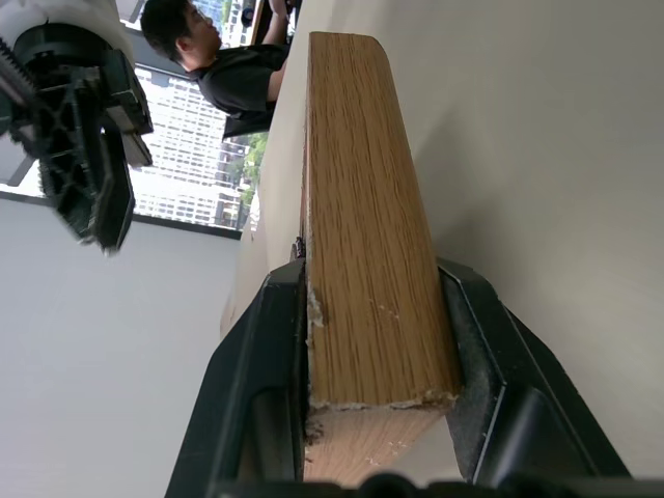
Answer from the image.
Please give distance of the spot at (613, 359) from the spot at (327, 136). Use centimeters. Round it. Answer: 8 cm
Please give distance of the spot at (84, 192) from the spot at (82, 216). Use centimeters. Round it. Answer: 1 cm
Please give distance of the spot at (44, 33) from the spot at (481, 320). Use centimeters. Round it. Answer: 22 cm
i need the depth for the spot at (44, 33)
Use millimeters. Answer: 181 mm
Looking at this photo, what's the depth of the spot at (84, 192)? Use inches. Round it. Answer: 6 in
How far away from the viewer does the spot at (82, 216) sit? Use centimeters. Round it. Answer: 16 cm
